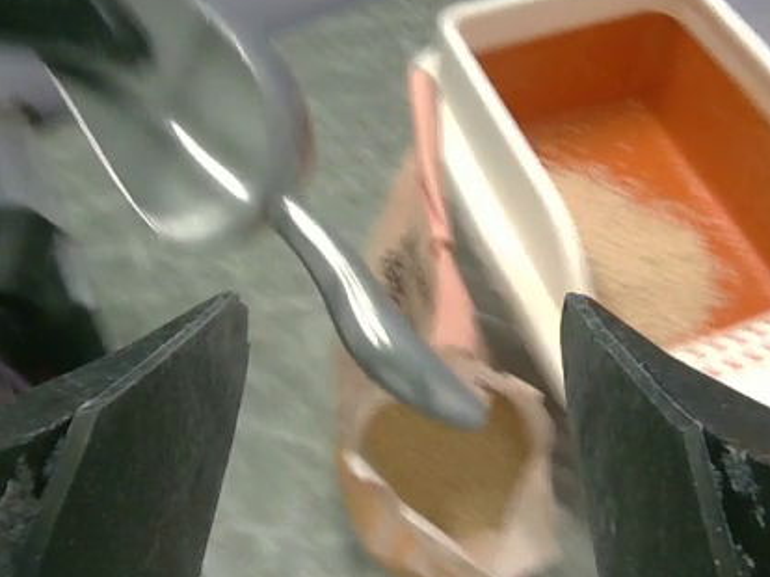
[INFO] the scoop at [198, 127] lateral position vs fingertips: 8 centimeters left
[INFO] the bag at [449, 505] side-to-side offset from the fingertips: 2 centimeters right
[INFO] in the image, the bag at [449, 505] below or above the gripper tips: below
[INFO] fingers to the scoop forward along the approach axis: 12 centimeters
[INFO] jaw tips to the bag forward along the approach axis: 7 centimeters
